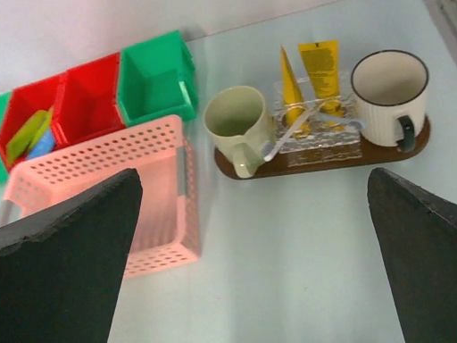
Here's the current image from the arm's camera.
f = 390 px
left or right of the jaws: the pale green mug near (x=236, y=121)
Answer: Pretty sure it's left.
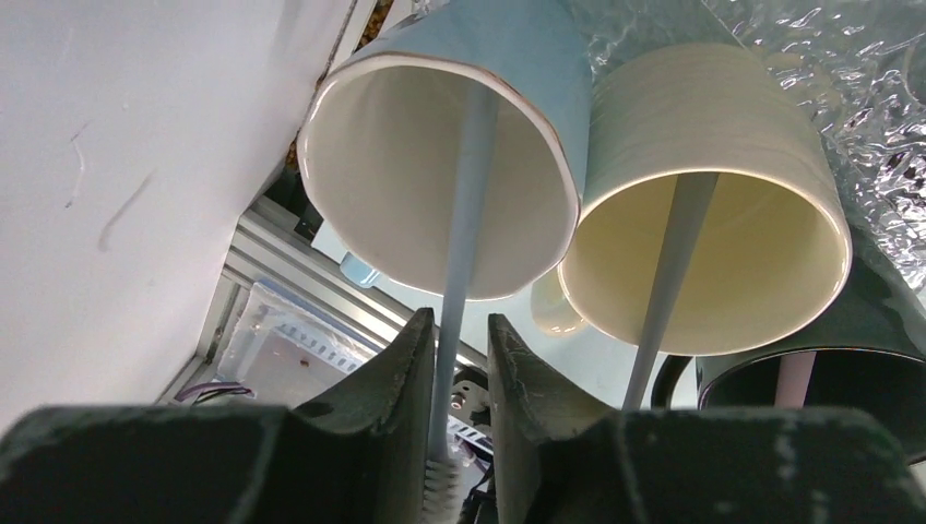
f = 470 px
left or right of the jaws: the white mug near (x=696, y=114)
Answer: Pretty sure it's right.
